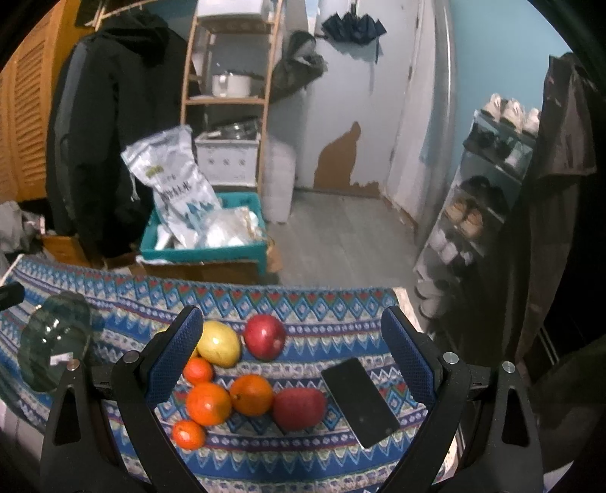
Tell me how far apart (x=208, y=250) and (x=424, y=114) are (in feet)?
5.231

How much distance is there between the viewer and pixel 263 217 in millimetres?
1305

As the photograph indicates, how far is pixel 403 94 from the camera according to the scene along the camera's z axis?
129.7cm

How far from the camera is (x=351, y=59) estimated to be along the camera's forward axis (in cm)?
114.0

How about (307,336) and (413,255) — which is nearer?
(307,336)

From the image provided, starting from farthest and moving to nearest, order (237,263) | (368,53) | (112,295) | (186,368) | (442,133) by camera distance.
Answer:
(368,53)
(442,133)
(237,263)
(112,295)
(186,368)

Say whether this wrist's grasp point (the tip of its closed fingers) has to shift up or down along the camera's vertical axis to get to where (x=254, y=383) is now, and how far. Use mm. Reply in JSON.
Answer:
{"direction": "down", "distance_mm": 151}

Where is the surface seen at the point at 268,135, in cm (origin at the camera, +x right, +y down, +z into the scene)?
(-11.6, -51.4, 101.3)

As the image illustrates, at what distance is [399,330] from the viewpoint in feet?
0.287

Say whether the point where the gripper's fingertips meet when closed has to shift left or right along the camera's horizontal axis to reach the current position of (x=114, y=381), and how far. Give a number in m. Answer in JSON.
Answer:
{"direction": "left", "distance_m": 0.061}

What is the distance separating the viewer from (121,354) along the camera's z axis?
280mm

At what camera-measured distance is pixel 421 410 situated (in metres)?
0.273

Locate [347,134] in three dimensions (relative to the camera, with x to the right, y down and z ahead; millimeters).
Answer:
(389, -782, 1494)

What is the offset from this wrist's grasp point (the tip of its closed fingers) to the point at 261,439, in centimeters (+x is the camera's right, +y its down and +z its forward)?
(-4.5, 23.7, 11.5)

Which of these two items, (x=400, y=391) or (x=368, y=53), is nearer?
(x=400, y=391)

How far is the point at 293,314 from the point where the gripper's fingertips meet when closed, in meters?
0.306

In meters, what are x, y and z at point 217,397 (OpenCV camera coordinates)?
(-0.099, 0.199, 0.248)

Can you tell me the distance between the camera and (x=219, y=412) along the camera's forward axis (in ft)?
0.766

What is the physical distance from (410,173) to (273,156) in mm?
1044

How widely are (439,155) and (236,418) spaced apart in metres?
1.460

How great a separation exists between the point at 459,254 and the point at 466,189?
278mm

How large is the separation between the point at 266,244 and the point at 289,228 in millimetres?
726

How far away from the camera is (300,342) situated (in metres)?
0.389

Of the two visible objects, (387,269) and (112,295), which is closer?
(112,295)

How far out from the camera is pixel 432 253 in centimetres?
101.7

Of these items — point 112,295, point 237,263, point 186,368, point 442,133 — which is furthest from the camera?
point 442,133

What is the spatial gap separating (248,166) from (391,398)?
76.2cm
